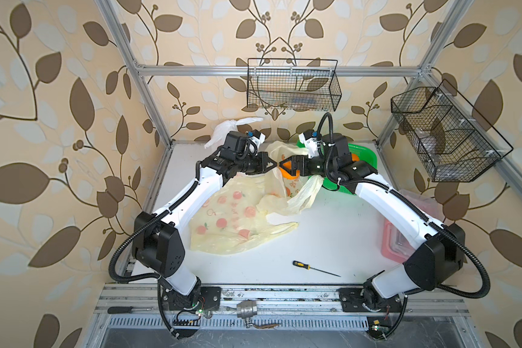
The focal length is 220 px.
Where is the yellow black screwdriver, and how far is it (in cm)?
(295, 263), 82.0 cm
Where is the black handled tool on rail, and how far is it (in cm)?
(128, 309), 72.5 cm
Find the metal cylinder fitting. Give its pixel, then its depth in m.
(246, 309), 0.700 m
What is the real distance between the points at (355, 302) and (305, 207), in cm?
36.3
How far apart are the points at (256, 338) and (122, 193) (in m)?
0.715
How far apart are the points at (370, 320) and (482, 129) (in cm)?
69.4
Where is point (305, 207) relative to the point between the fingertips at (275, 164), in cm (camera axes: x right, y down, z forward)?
9.1, 14.0, -6.8
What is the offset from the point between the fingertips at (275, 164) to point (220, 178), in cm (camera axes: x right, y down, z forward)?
-15.8, 3.7, -21.7
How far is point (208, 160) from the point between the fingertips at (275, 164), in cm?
27.4
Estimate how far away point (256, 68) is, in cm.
92.5
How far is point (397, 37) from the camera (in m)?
0.846
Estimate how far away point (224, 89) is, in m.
1.019
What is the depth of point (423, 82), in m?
0.916
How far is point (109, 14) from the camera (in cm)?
76.8
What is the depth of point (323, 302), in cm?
75.9
